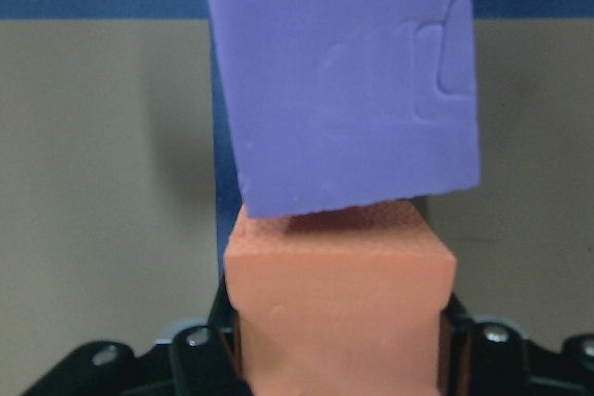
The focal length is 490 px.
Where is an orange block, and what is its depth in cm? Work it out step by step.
Pixel: (340, 293)
Endpoints: (239, 312), (439, 312)
Span in pixels = 439 - 239 = 200 px
Actual span ≈ 5.1 cm
Distance = focal length × actual span / span in pixels = 490 × 5.1 / 200 = 12.5 cm
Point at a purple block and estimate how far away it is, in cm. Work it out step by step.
Pixel: (344, 35)
Endpoints: (224, 89), (473, 52)
Span in pixels = √((473 - 224)² + (89 - 52)²) = 252 px
Actual span ≈ 5.7 cm
Distance = focal length × actual span / span in pixels = 490 × 5.7 / 252 = 11.1 cm
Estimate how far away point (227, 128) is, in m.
0.18
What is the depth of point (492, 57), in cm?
17.3
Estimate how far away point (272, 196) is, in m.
0.12
